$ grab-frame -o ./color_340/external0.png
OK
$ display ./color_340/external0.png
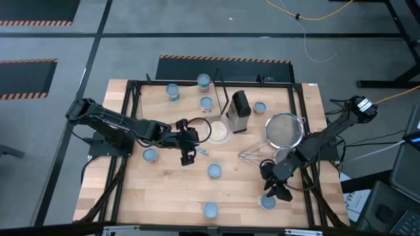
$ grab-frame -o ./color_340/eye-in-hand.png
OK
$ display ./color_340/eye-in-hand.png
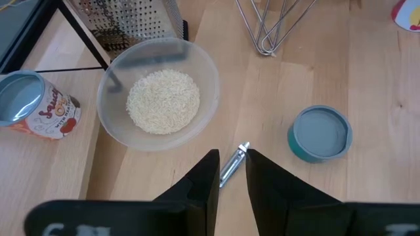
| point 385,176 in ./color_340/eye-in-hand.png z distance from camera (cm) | 24.8 |
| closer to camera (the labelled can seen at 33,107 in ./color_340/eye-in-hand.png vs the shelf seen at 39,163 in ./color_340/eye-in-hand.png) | labelled can |
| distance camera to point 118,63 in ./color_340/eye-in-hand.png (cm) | 28.9 |
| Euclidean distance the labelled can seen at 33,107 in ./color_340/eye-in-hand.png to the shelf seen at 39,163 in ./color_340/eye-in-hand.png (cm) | 7.7 |
